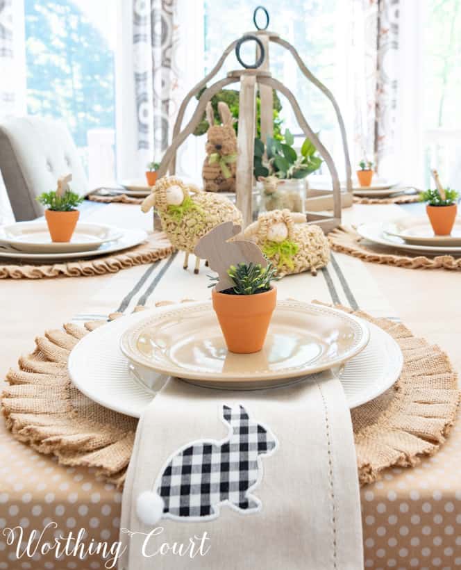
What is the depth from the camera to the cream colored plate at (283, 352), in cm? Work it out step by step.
Edge pixels: (121, 344), (368, 340)
Physical size parallel to the image plane: about 22.9 cm
Size in pixels = sqrt((368 - 121)^2 + (344 - 340)^2) = 247 px
Focal length: about 670 px
Depth = focal length * physical size / size in pixels = 670 * 22.9 / 247 = 62.1 cm
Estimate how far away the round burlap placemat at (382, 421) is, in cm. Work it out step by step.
Edge pixels: (0, 398), (460, 398)
Physical size parallel to the image plane: about 37.6 cm
Size in pixels = 460 - 0 = 460 px
Depth = focal length * physical size / size in pixels = 670 * 37.6 / 460 = 54.8 cm
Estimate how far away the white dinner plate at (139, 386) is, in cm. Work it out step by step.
Edge pixels: (67, 365), (402, 365)
Physical size parallel to the image plane: about 29.9 cm
Size in pixels = 402 - 67 = 335 px
Depth = focal length * physical size / size in pixels = 670 * 29.9 / 335 = 59.8 cm
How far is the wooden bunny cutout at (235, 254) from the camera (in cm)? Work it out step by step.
Edge pixels: (203, 235), (234, 286)
Physical size parallel to the image plane: about 5.4 cm
Size in pixels = sqrt((234 - 203)^2 + (286 - 235)^2) = 60 px
Depth = focal length * physical size / size in pixels = 670 * 5.4 / 60 = 60.3 cm
